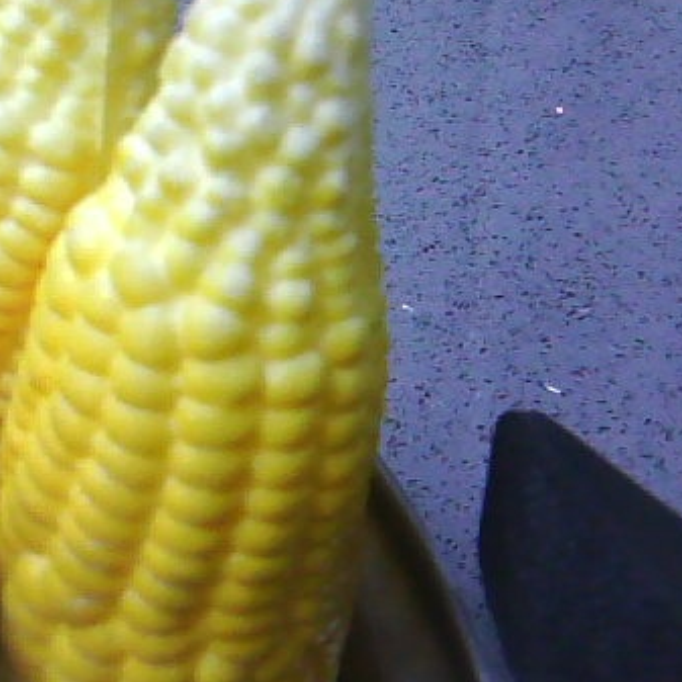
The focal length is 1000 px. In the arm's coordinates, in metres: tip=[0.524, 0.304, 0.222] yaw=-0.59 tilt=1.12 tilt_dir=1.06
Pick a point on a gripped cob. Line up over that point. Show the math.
Gripped cob: pixel (31, 75)
Going straight down, the gripper lands at: (221, 481)
Error right in the image ~ -0.014 m
Error up in the image ~ 0.025 m
Image right, in the arm's axes = (cos(yaw), sin(yaw)) = (cos(-0.59), sin(-0.59)) = (0.831, -0.556)
Image up, in the arm's axes = (-sin(yaw), cos(yaw)) = (0.556, 0.831)
Move = error right * image right + error up * image up = -0.014 * (0.831, -0.556) + 0.025 * (0.556, 0.831) = (0.002, 0.029) m
New position = tip + move = (0.524, 0.304) + (0.002, 0.029) = (0.526, 0.333) m
Length of the move = sqrt(0.002**2 + 0.029**2) = 0.029 m
Lined up before moving (within 0.02 m)? 0.029 >= 0.02, so no
